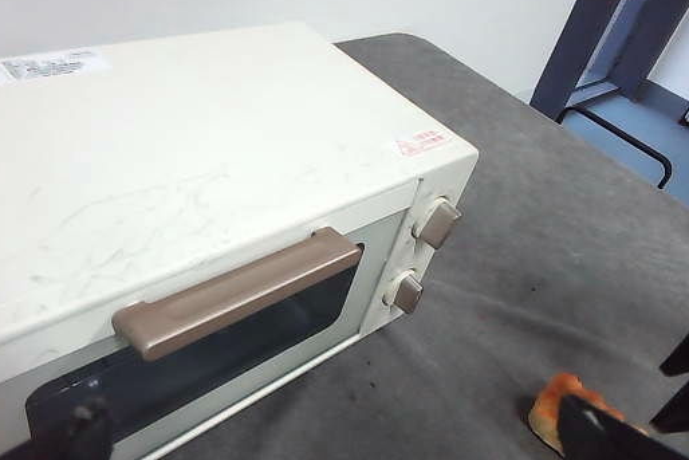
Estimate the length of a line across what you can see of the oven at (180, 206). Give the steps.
Real size ~ 27.9 cm
Edge pixels: (160, 39), (207, 429)
Size in pixels = sqrt((207 - 160)**2 + (429 - 39)**2) = 393 px
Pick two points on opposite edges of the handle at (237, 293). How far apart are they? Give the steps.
Real size ~ 13.2 cm
Edge pixels: (122, 340), (356, 246)
Size in pixels = sqrt((356 - 122)**2 + (340 - 246)**2) = 252 px
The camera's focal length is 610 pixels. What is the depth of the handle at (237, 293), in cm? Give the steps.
Distance from the camera = focal length * real size / size in pixels = 610 * 13.2 / 252 = 32.0 cm
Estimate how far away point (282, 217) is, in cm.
32.4
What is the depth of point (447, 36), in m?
1.235
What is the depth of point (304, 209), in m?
0.334
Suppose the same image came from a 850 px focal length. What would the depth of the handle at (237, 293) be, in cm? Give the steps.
Distance from the camera = focal length * real size / size in pixels = 850 * 13.2 / 252 = 44.5 cm
